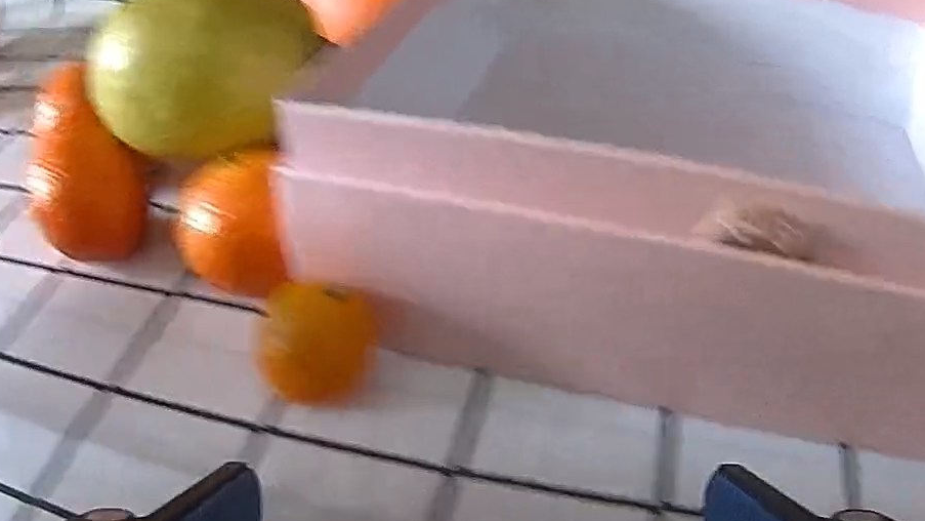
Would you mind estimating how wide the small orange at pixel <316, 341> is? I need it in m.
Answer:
0.029
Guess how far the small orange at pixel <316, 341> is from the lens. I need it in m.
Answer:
0.173
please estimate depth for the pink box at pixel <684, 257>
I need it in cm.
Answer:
15.5
